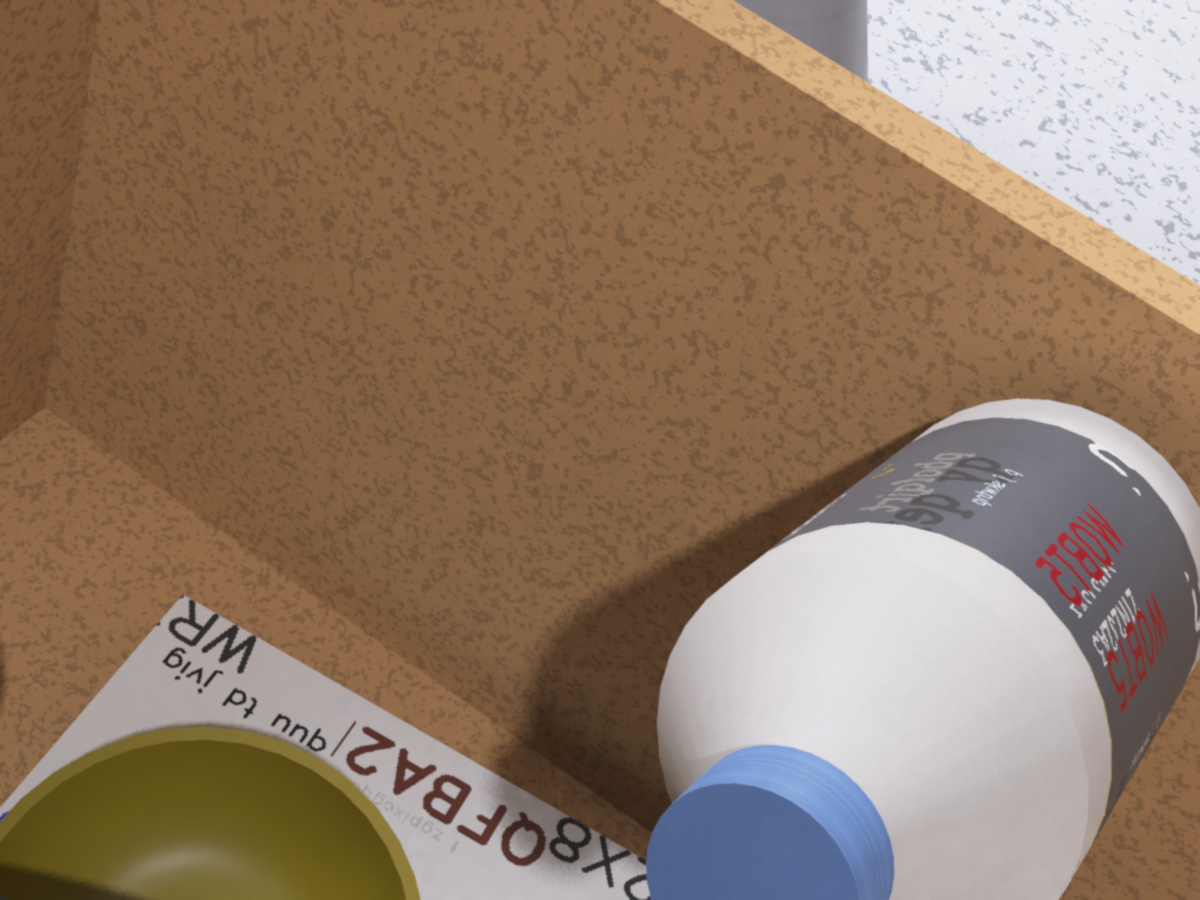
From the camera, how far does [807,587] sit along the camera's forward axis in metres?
0.280

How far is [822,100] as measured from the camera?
366 mm

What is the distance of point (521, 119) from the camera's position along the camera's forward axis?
15.91 inches

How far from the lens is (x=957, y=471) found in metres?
0.318

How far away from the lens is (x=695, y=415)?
424 mm

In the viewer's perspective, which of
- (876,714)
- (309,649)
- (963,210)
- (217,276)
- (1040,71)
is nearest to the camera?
(876,714)

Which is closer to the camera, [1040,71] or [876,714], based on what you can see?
[876,714]

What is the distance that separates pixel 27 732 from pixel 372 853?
0.106 meters

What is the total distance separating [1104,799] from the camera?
0.285 meters

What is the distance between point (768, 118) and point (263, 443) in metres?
0.187

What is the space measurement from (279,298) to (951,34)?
44.0 cm

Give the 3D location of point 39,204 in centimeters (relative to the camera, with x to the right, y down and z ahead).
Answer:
(-13.6, -6.0, 47.7)

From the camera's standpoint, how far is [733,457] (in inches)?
16.74

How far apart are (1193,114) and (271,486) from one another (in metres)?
0.494

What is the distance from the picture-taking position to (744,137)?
1.242 ft

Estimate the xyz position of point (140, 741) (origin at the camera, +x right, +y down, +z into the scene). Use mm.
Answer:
(-99, 63, 425)

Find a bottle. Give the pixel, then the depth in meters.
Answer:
(934, 672), 0.268 meters

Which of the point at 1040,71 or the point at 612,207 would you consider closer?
the point at 612,207
